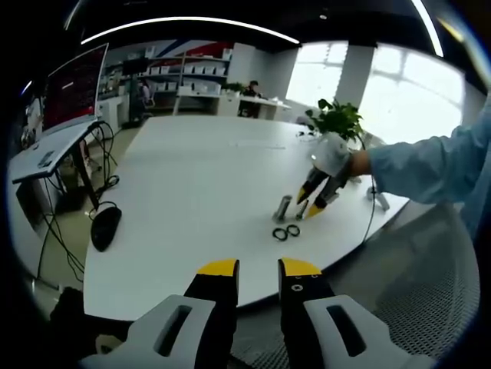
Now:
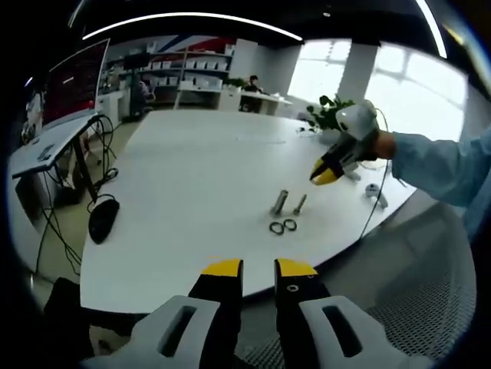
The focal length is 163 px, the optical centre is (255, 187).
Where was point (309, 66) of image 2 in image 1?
[307, 69]
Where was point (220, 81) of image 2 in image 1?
[219, 86]
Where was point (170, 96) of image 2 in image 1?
[169, 102]
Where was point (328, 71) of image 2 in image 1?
[326, 73]
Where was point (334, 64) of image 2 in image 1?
[332, 66]
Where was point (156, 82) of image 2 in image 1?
[155, 88]
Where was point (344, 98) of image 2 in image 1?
[343, 101]
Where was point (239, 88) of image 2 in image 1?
[238, 93]
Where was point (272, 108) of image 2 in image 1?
[271, 112]
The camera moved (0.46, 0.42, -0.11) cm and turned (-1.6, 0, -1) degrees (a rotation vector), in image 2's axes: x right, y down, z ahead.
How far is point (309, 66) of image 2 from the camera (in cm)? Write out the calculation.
Same point in image 1: (307, 69)
Lens distortion: too large to triangulate
Estimated depth ≈ 318.1 cm
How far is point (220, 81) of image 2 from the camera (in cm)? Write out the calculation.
Same point in image 1: (219, 86)
Lens distortion: too large to triangulate
Estimated depth ≈ 278.8 cm
